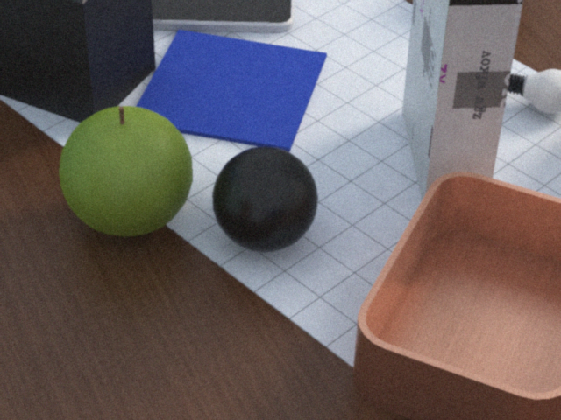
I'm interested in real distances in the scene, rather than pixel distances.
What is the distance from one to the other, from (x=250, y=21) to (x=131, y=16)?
0.105 m

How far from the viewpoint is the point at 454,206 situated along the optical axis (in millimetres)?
684

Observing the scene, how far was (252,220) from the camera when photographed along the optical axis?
649mm

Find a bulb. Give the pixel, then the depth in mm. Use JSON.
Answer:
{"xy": [539, 89], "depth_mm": 765}

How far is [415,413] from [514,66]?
0.303 metres

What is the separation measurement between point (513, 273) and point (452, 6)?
148mm

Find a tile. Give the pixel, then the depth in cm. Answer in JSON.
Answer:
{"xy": [234, 88], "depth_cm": 78.9}

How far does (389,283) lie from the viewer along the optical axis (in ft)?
2.047

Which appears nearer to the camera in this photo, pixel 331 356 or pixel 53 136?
pixel 331 356

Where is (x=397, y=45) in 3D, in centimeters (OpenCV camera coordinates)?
(7.7, -10.9, 83.2)

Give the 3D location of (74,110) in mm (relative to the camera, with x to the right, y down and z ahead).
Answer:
(-125, -60, 760)

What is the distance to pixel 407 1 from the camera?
2.867 feet

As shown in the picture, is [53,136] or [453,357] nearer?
[453,357]

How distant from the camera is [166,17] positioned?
0.838 meters

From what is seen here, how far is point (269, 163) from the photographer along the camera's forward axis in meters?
0.653

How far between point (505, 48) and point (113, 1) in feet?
0.764

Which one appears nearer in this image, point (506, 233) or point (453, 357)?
point (453, 357)

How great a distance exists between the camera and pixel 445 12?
63.1 centimetres

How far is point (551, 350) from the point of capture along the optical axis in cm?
63.1
